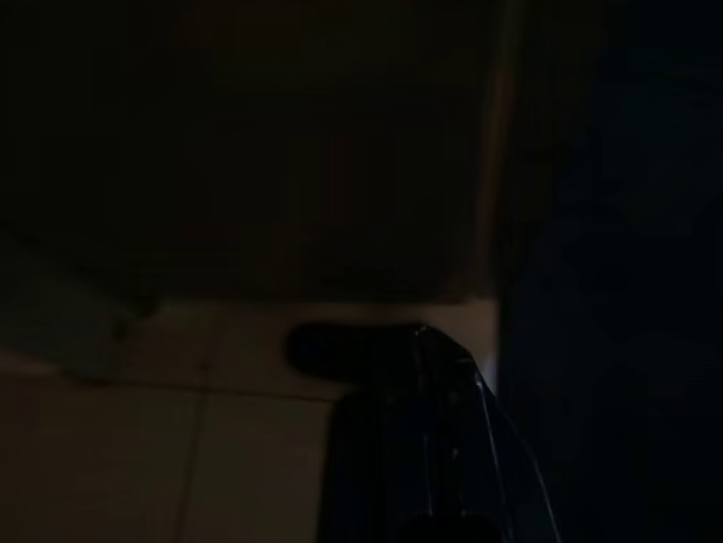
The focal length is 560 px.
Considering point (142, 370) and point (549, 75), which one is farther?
point (142, 370)

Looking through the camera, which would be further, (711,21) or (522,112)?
(711,21)

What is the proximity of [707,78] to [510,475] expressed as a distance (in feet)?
3.17

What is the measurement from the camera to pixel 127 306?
2.662ft

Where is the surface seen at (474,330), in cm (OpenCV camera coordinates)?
(14.4, 7.5, 70.2)

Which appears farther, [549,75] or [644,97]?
[644,97]

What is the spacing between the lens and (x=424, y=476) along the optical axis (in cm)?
6.9

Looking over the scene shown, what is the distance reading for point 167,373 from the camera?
2.524 ft

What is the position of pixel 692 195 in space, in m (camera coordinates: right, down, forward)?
(0.475, -0.110, 0.777)

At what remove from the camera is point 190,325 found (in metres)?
0.79

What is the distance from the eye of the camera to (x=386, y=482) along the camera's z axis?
0.224ft

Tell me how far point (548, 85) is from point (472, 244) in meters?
0.23

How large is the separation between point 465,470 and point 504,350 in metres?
0.64

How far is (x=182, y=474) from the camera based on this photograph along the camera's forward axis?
2.326 feet

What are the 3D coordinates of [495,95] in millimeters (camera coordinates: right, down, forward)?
(82, -107, 341)

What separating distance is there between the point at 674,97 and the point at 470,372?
2.996 feet

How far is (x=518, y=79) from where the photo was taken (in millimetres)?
325

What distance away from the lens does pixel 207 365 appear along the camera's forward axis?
0.76 metres

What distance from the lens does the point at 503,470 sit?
0.07 metres

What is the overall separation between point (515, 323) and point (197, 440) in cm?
43.4

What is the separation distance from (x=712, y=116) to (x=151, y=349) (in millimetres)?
886
